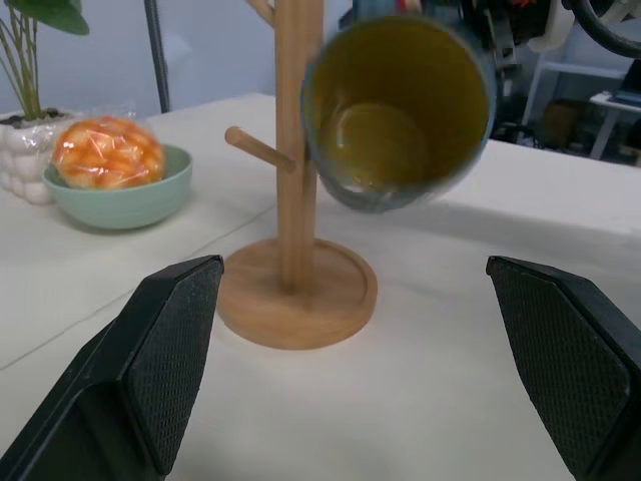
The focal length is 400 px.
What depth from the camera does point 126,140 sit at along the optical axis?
382mm

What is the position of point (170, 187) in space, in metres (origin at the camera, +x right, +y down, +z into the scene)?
(-0.143, -0.052, 0.375)

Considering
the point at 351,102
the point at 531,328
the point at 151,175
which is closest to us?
the point at 531,328

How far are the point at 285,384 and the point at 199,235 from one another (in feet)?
0.646

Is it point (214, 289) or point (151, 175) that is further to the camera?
point (151, 175)

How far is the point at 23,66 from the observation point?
410 mm

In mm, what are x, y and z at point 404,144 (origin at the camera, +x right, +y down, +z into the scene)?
(46, -54, 219)

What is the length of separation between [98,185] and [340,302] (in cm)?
26.0

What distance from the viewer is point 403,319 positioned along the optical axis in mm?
296

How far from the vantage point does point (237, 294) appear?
11.52 inches

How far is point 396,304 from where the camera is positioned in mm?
310

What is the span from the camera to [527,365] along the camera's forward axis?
8.3 cm

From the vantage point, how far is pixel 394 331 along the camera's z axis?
285 mm

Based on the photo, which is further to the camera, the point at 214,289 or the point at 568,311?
the point at 214,289

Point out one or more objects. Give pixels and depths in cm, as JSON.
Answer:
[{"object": "mug", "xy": [402, 110], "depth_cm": 21.7}]

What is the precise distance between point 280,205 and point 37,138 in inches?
12.05

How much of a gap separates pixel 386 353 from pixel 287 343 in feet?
0.218

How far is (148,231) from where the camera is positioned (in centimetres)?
38.7
